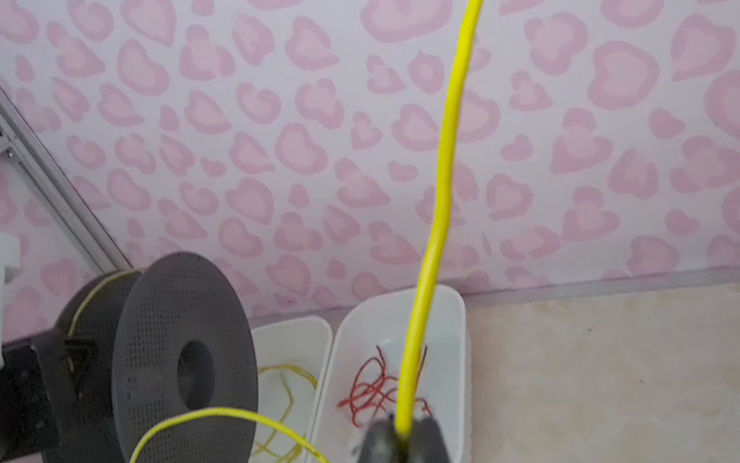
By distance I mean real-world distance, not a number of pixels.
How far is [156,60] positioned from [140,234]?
0.302 m

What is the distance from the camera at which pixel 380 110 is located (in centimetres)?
65.3

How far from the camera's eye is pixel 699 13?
49.0 cm

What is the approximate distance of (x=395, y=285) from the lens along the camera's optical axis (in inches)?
32.42

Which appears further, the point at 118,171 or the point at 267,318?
the point at 267,318

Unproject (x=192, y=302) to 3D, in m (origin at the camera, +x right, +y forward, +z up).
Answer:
(-0.156, 0.527, -0.055)

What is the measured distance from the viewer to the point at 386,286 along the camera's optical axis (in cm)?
83.1

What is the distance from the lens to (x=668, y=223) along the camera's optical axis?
2.095 feet

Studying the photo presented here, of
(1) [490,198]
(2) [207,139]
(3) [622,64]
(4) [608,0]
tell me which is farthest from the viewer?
(2) [207,139]

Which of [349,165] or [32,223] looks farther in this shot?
[32,223]

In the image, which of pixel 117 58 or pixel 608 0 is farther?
pixel 117 58

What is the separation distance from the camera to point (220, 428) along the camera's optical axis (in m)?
0.530

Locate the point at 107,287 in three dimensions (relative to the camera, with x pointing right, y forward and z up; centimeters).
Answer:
(-21.9, 50.2, -4.0)

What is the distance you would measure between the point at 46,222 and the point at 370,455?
92.0cm

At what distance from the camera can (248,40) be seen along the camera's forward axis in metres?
0.645

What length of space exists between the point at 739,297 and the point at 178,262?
570 mm

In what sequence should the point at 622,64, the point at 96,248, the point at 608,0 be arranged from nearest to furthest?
the point at 608,0 < the point at 622,64 < the point at 96,248

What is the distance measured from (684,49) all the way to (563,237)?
25.5 cm

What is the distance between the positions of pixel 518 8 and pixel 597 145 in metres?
0.172

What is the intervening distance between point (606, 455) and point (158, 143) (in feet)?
2.091

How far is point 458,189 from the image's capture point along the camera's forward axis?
0.692m

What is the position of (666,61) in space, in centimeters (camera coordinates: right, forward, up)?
(29.4, 52.6, 15.7)

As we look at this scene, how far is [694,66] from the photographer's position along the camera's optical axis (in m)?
0.521
